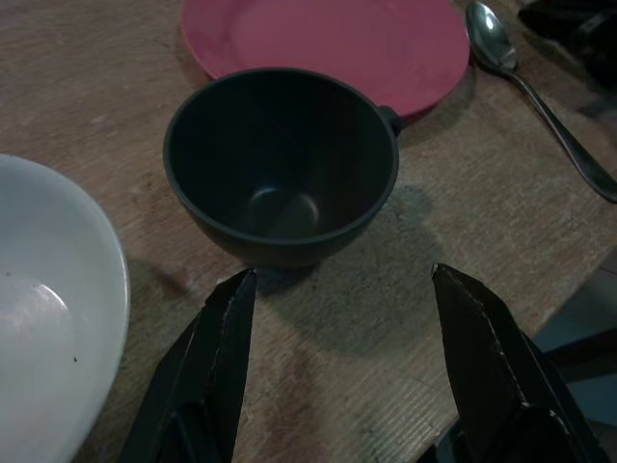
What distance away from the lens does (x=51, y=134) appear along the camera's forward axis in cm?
23.2

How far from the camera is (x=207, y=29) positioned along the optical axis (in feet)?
0.922

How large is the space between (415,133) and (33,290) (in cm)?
23.7

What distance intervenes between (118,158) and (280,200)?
102 mm

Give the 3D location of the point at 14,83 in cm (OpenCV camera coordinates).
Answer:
(-19.1, -9.3, 24.9)

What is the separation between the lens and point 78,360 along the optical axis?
0.549 ft

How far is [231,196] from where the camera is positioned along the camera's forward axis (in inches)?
7.98

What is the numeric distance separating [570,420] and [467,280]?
1.54 inches

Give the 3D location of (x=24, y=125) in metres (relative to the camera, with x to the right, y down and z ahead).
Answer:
(-0.173, -0.062, 0.232)

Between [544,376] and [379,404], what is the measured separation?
123 mm

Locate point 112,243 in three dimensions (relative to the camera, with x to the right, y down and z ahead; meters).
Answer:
(-0.076, 0.006, 0.147)

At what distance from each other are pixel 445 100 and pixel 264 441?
0.252 metres

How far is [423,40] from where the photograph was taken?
0.308m

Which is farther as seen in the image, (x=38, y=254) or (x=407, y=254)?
(x=407, y=254)

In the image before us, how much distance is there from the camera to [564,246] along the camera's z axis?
9.26 inches

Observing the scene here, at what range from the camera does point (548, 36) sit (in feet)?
1.080

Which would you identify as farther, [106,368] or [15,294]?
[15,294]

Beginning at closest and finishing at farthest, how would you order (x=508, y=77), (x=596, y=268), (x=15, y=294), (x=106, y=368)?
(x=106, y=368) < (x=15, y=294) < (x=596, y=268) < (x=508, y=77)

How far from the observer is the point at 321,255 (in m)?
0.159

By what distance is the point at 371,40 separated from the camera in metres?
0.311

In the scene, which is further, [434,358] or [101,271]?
[434,358]

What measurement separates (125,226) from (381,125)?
0.143m

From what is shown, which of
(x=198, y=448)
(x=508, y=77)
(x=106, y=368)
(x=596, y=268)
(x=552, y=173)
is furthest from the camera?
(x=508, y=77)
